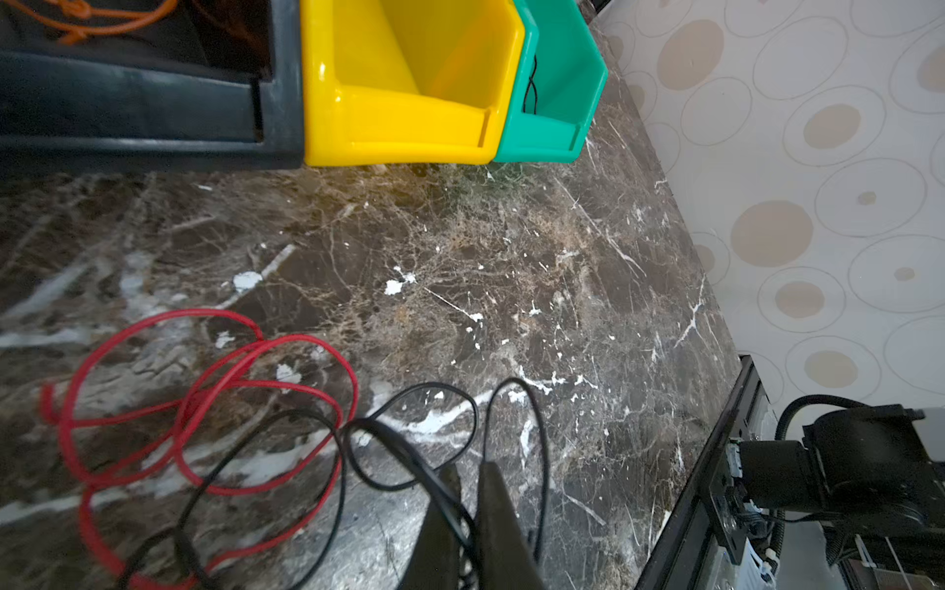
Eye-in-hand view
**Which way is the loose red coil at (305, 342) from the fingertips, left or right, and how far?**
Relative to the jaws, the side-to-side position of the loose red coil at (305, 342) is 67 mm to the left.

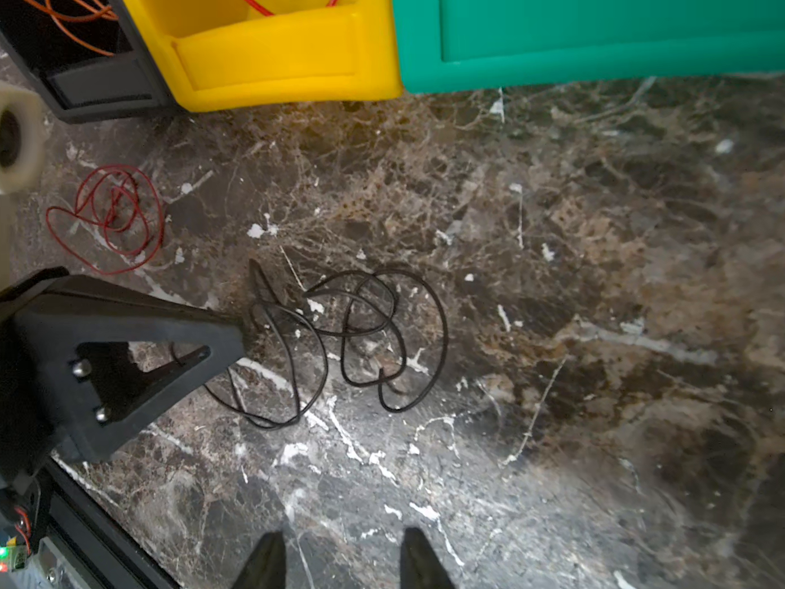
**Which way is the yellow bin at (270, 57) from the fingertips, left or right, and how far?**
Relative to the jaws, the side-to-side position of the yellow bin at (270, 57) is 28 mm to the left.

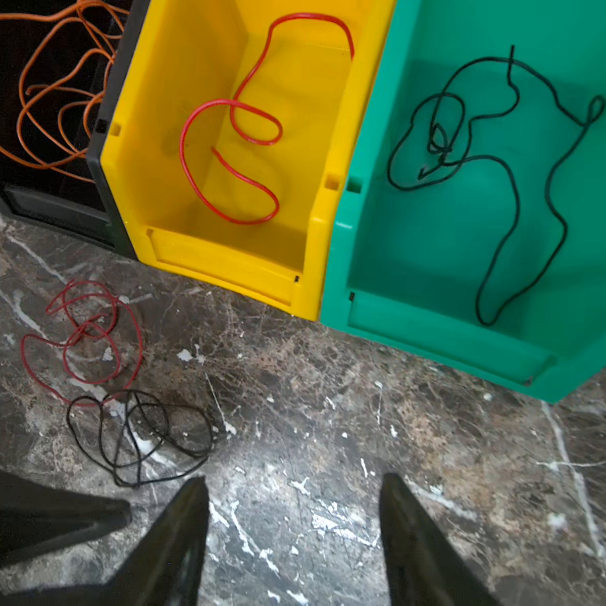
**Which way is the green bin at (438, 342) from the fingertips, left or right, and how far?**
Relative to the jaws, the side-to-side position of the green bin at (438, 342) is 73 mm to the right.

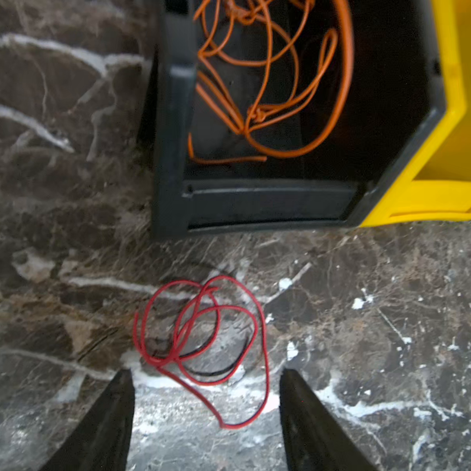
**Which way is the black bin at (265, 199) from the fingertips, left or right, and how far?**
Relative to the jaws, the side-to-side position of the black bin at (265, 199) is 28 mm to the right.

